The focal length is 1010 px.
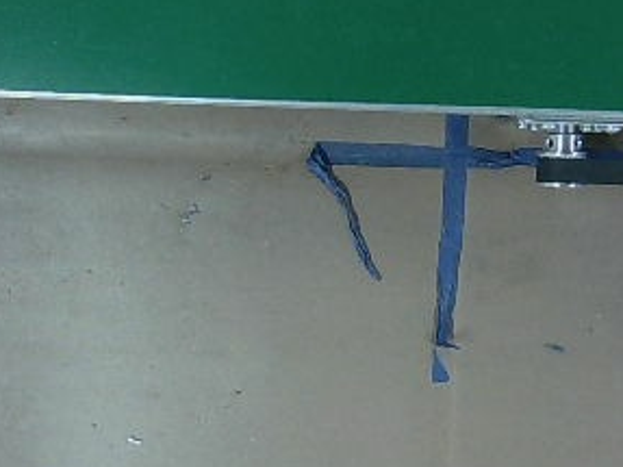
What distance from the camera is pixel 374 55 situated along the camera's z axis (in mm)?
378

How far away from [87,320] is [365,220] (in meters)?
0.134

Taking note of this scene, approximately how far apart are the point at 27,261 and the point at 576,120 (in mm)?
248

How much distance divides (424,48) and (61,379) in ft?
0.732

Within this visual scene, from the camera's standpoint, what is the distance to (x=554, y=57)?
375 millimetres

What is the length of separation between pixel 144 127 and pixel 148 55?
0.076m

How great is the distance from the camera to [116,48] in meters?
0.381

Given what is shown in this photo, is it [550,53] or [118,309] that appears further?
[118,309]

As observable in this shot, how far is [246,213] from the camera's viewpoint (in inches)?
17.86

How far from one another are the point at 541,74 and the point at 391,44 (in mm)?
57

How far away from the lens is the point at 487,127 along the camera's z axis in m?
0.446

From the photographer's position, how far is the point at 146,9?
0.380 meters

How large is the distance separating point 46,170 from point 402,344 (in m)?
0.177

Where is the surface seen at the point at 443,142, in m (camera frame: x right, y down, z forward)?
(0.059, -0.040, 0.448)

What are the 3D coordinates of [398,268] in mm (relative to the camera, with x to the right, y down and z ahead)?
(39, 16, 453)

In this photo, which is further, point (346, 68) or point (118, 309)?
point (118, 309)

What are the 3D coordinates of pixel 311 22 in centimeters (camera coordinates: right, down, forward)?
(0.0, -7.8, 37.8)

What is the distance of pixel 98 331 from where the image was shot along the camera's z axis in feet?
1.509

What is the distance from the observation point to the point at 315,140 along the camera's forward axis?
450 mm

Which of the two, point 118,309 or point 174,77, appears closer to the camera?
point 174,77

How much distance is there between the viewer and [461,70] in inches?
14.82
